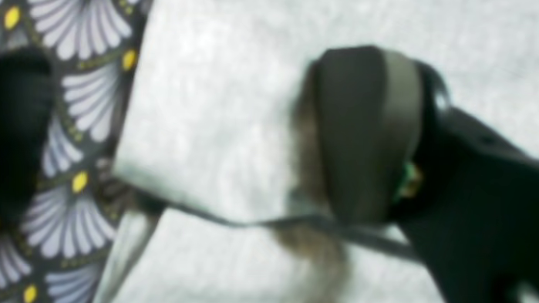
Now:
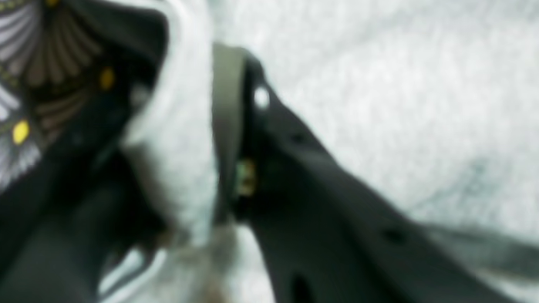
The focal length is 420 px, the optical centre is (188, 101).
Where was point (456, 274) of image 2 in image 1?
on the gripper
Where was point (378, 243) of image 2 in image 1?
on the gripper
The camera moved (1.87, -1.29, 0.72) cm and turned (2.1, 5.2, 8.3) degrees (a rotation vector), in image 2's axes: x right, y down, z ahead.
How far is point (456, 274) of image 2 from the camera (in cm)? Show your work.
Match in image 1: it moves with the camera, so can't triangulate
Estimated depth ≈ 5.8 cm
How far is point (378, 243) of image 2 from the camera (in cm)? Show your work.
Match in image 1: it moves with the camera, so can't triangulate
Estimated depth ≈ 6.1 cm
